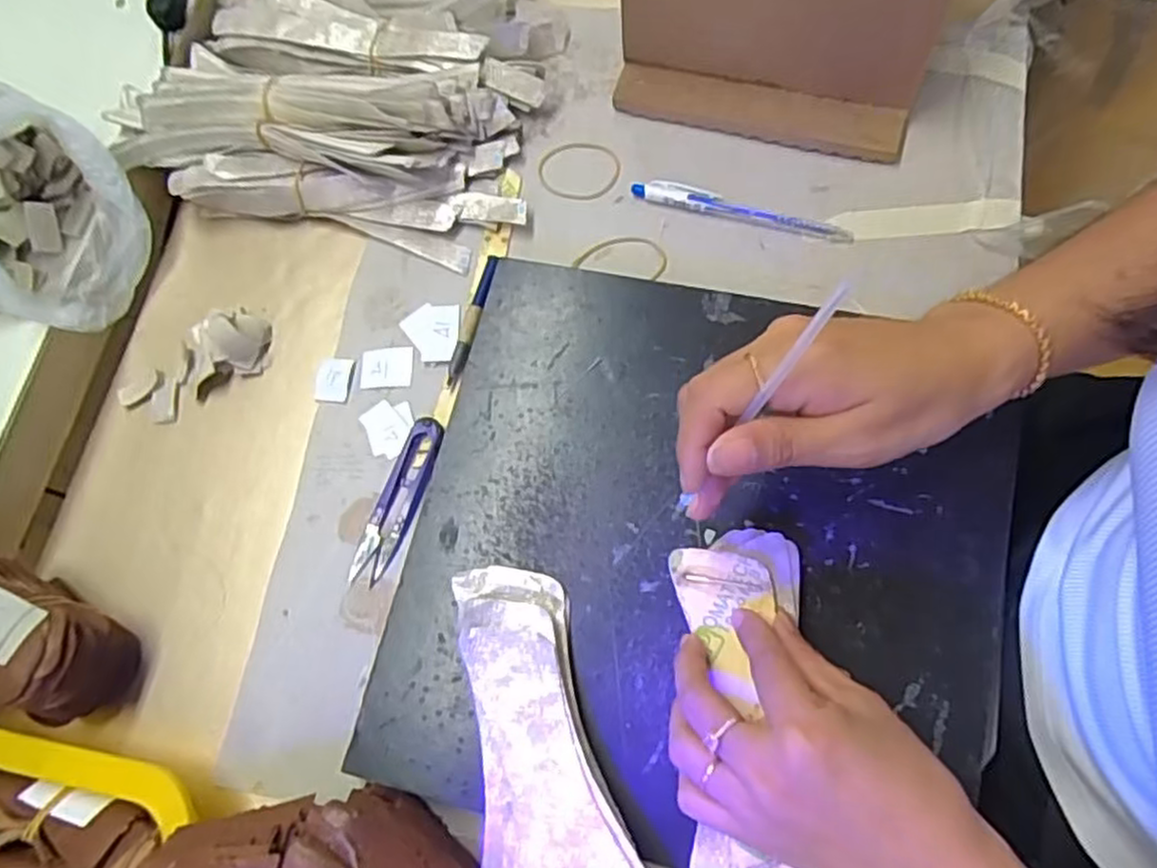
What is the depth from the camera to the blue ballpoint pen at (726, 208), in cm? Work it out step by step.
Edge pixels: (629, 187), (850, 233)
Real size across the view ≈ 14.0 cm
Apparent size = √((850 − 629)² + (233 − 187)²) = 226 px
Focal length ≈ 730 px
Depth = focal length × real size ÷ apparent size = 730 × 14.0 ÷ 226 = 45.2 cm
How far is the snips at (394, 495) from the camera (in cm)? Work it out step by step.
Edge pixels: (430, 418), (352, 585)
Real size across the view ≈ 10.7 cm
Apparent size = √((430 − 352)² + (585 − 418)²) = 184 px
Depth = focal length × real size ÷ apparent size = 730 × 10.7 ÷ 184 = 42.5 cm
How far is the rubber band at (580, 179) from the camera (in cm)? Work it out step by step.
Edge pixels: (537, 171), (621, 171)
Real size across the view ≈ 5.5 cm
Apparent size = 621 − 537 = 84 px
Depth = focal length × real size ÷ apparent size = 730 × 5.5 ÷ 84 = 47.8 cm
